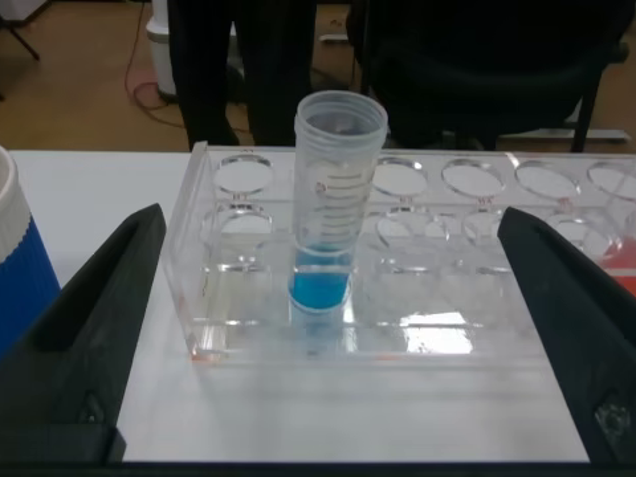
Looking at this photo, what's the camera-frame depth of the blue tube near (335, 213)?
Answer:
15.7 cm.
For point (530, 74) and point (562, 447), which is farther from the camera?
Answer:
Point (530, 74), it's more distant.
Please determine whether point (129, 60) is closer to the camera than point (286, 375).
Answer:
no
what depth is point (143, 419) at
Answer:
Roughly 18.4 cm.
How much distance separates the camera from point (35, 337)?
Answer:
Depth: 8.0 cm.
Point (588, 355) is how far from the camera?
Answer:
9.2 cm.
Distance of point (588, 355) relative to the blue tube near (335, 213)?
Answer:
They're about 8.9 cm apart.
